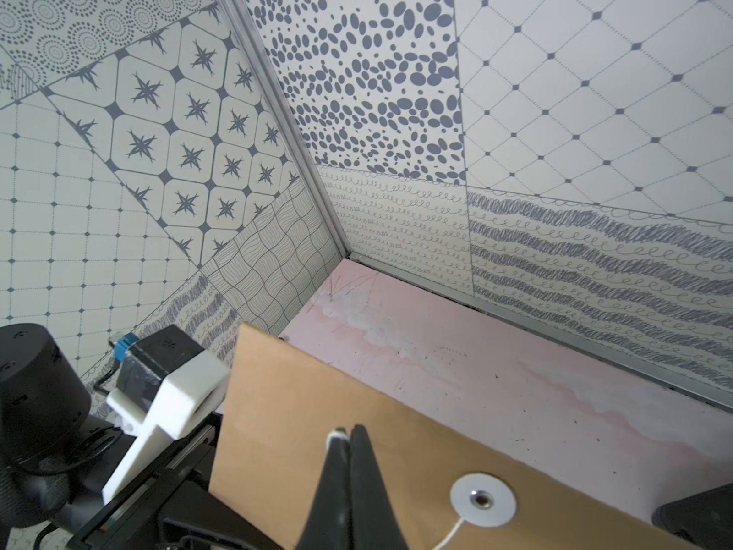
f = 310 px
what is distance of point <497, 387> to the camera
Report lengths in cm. Close to 56.1 centimeters.
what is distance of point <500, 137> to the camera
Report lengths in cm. Close to 42.5 centimeters.
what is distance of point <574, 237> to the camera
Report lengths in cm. Close to 46.0 centimeters.
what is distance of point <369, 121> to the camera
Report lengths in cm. Close to 54.1 centimeters.
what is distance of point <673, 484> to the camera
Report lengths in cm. Close to 43.0 centimeters.
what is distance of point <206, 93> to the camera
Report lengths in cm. Close to 53.7 centimeters.
